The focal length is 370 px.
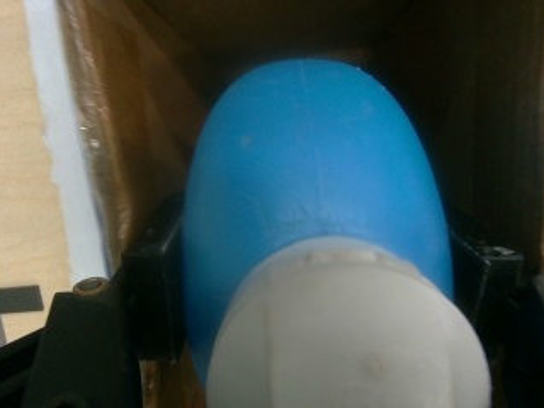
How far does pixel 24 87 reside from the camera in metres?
0.259

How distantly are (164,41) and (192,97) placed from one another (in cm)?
3.2

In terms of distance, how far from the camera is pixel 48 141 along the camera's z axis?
0.250 m

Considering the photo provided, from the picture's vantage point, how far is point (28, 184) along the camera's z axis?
272 mm

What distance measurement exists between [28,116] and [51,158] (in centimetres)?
3.4

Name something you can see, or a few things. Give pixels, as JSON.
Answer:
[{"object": "white cap", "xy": [349, 335]}]

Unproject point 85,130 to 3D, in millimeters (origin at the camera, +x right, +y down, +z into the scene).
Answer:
(-41, -16, 80)

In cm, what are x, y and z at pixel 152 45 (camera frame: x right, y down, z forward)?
(-3.6, -4.8, 11.1)

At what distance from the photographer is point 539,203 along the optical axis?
0.255 ft

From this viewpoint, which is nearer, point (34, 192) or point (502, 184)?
point (502, 184)

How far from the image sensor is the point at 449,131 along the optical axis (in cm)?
11.6

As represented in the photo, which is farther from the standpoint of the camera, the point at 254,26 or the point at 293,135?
the point at 254,26

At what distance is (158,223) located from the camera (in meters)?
0.082

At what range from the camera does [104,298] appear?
6.8 cm

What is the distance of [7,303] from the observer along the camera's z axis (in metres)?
0.290

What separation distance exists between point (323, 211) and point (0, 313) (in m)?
0.330

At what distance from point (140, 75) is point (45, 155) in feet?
0.686

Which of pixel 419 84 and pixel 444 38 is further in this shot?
pixel 419 84
